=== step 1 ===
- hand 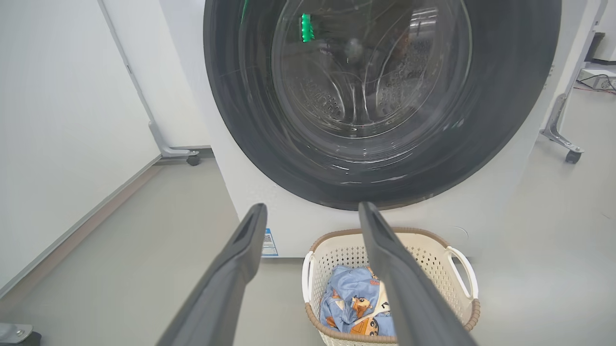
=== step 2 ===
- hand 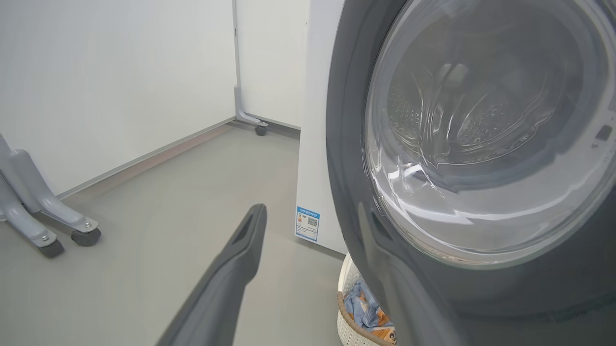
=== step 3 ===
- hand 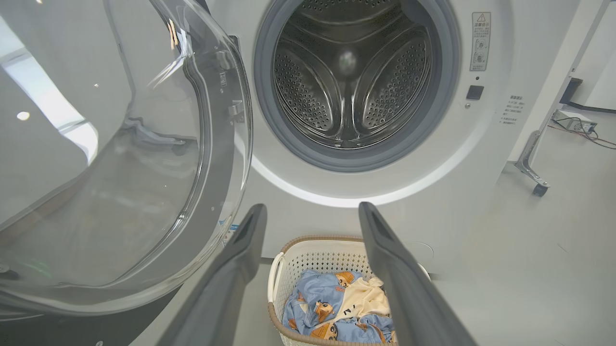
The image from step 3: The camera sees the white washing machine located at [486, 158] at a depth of 15 inches.
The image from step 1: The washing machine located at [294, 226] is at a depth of 20 inches.
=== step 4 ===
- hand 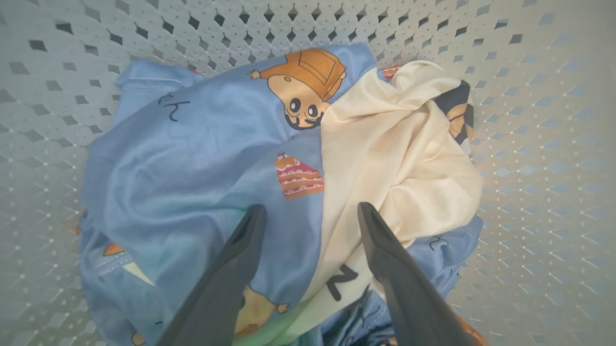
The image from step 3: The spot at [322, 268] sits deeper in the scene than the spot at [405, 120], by 4 inches.
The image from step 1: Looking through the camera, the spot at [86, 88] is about 28 inches away.
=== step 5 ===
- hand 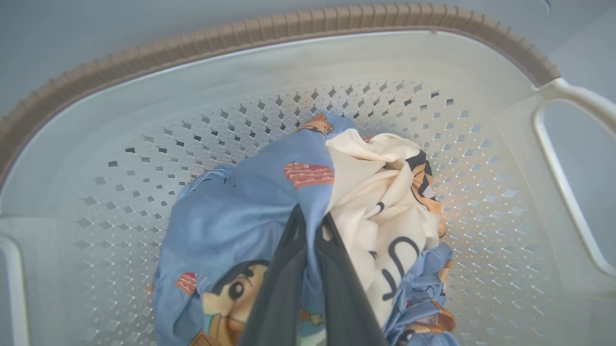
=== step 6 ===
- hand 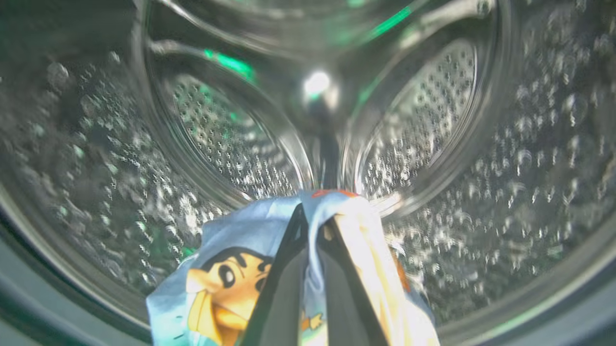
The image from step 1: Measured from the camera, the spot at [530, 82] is 11 inches away.
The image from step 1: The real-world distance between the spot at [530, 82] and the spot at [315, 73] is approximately 11 inches.
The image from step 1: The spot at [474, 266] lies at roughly 21 inches from the camera.
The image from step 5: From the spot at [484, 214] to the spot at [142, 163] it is 8 inches.
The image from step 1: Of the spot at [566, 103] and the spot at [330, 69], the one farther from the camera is the spot at [566, 103].
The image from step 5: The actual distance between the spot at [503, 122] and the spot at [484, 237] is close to 3 inches.
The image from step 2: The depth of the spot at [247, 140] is 41 inches.
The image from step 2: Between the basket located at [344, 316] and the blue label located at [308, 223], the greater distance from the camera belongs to the blue label.
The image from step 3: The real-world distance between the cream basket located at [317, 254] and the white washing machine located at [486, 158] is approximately 14 inches.
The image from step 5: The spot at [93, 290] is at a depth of 5 inches.
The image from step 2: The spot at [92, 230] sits 21 inches from the camera.
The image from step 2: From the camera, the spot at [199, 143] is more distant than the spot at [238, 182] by 7 inches.
